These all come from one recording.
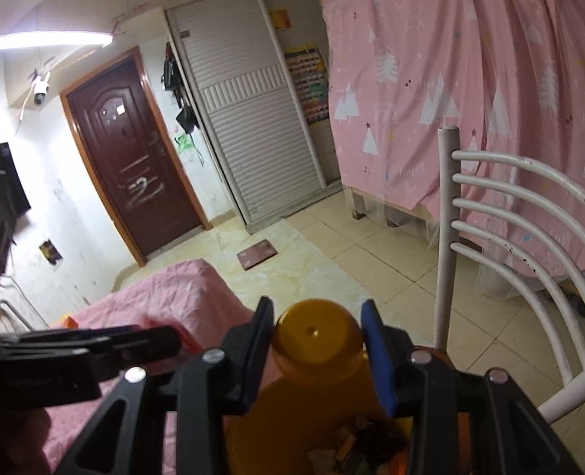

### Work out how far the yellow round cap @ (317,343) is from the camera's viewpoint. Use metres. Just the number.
0.1

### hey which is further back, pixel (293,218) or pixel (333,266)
pixel (293,218)

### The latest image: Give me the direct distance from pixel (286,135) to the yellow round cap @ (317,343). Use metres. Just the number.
2.1

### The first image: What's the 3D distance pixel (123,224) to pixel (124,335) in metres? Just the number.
2.7

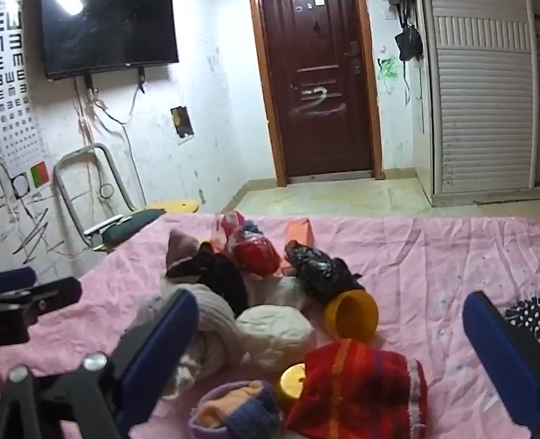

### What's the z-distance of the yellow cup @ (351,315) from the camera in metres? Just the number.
0.2

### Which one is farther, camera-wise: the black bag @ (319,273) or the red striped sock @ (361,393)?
black bag

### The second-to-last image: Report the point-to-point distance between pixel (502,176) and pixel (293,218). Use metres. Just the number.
1.7

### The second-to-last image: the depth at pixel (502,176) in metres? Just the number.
0.7

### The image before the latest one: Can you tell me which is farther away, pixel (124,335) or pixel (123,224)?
pixel (123,224)

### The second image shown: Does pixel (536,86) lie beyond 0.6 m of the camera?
yes

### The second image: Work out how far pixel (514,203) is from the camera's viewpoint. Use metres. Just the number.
1.7

